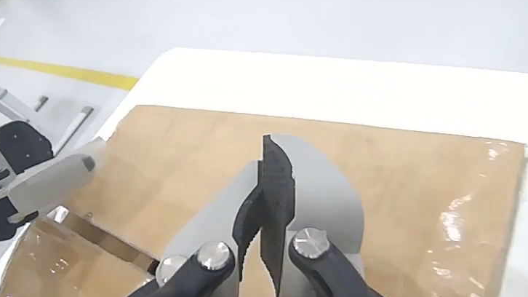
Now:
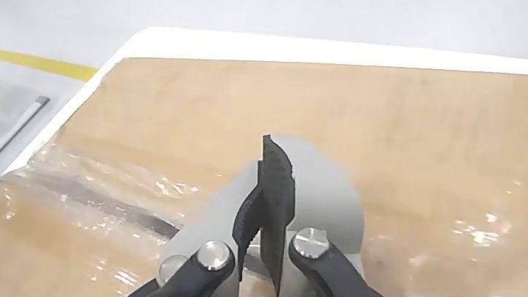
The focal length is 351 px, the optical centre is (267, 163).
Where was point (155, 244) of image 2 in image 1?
hidden
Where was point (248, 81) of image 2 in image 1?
[236, 127]
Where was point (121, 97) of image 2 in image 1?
[136, 140]
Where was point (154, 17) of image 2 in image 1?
[185, 23]
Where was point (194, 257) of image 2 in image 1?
on the gripper
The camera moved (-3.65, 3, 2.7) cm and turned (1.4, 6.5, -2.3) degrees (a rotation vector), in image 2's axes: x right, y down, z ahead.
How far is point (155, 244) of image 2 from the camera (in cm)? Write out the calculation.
Match in image 1: hidden, so can't triangulate
Depth by eye ≈ 16.9 cm
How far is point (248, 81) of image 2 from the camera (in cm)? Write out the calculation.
Match in image 1: (236, 127)
Lens distortion: small
Without the rotation = (236, 127) rotated by (-1.4, -6.5, 2.3) degrees = (197, 133)
Parallax in y = 133 − 81 = 52 px
Pixels from centre = 133 − 163 = -30 px
Depth = (focal length × move down − pixels from centre × move ahead) / parallax = (351 × 3 − (-30) × 2.7) / 52 = (1053 − (-81)) / 52 = 1134 / 52 = 21.8 cm
